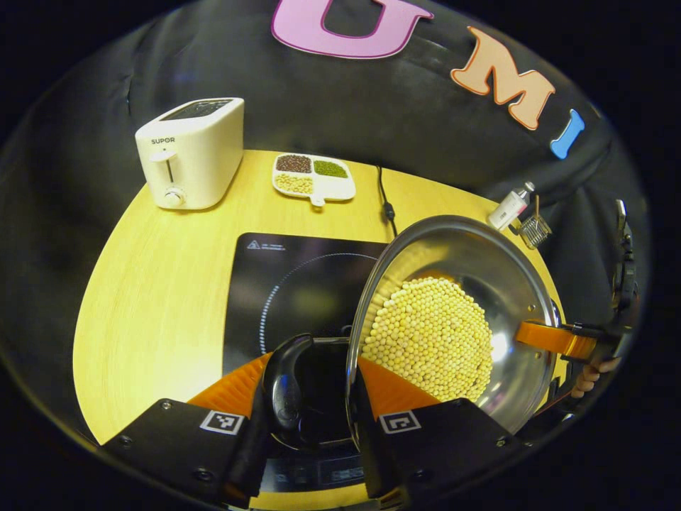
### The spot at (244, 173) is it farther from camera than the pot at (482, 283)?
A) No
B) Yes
B

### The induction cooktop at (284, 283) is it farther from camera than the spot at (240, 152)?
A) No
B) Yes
A

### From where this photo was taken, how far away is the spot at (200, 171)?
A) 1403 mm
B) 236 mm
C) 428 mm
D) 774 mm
B

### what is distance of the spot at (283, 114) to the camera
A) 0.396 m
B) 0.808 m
A

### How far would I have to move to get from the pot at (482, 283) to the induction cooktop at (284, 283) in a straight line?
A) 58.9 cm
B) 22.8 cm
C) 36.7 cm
B

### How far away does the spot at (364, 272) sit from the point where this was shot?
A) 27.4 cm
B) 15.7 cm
A

